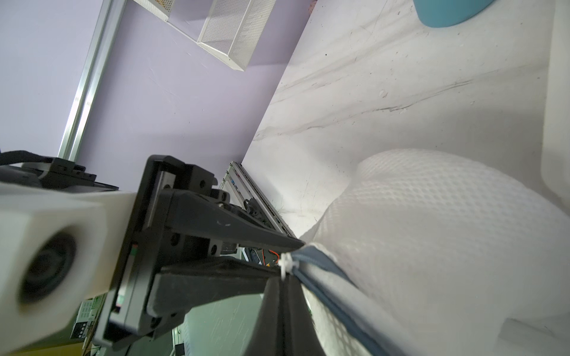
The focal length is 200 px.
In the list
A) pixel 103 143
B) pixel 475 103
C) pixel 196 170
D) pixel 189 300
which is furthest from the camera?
pixel 103 143

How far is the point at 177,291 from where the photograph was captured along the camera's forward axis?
0.352ft

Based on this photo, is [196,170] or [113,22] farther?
[113,22]

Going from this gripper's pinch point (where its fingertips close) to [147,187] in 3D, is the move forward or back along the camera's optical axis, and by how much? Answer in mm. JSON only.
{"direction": "forward", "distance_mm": 29}

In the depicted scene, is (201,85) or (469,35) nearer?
(469,35)

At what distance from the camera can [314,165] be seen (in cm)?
41.2

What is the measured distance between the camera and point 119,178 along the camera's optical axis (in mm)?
560

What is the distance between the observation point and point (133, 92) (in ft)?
1.617

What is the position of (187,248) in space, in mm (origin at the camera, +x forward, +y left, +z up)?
(135, 63, -47)

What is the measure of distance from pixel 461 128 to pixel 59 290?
0.356 meters

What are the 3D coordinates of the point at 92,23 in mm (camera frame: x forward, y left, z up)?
(412, 392, 290)

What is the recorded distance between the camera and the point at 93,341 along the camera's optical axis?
0.353ft

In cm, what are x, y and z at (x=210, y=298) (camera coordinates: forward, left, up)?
(10.9, 3.9, -6.4)

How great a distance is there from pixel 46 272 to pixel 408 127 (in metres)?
0.359

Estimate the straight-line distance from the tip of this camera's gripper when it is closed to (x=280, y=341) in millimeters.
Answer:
33

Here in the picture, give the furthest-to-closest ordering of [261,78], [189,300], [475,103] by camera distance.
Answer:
[261,78] → [475,103] → [189,300]

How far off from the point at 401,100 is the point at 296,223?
27.3 centimetres

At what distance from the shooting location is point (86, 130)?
481 mm

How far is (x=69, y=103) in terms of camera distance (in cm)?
44.7

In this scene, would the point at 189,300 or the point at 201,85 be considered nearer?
the point at 189,300

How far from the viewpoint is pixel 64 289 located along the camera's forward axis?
0.234 ft

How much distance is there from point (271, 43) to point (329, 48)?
20.9 cm

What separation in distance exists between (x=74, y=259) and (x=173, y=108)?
0.562m

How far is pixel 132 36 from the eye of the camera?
0.448 meters

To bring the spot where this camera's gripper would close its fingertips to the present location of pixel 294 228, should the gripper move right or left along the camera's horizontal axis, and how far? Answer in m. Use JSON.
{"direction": "right", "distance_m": 0.027}

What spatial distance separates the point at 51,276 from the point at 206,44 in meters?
0.561

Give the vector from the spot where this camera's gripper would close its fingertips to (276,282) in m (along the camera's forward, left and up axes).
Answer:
(-0.009, 0.003, 0.007)
